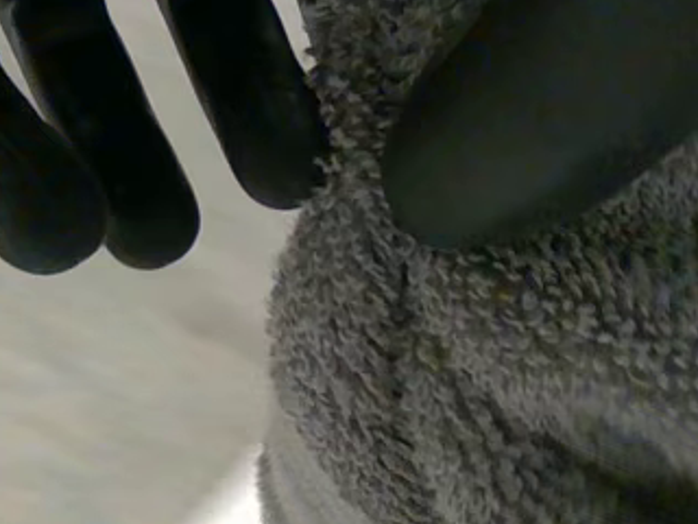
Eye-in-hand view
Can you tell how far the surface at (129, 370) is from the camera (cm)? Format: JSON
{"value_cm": 61.9}

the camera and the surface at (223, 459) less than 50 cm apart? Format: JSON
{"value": false}

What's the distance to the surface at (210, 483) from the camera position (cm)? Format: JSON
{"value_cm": 64.5}

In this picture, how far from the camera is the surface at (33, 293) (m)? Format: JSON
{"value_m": 0.589}

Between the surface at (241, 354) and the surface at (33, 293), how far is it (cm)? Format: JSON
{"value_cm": 16.3}

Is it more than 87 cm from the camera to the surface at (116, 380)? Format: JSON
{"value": false}

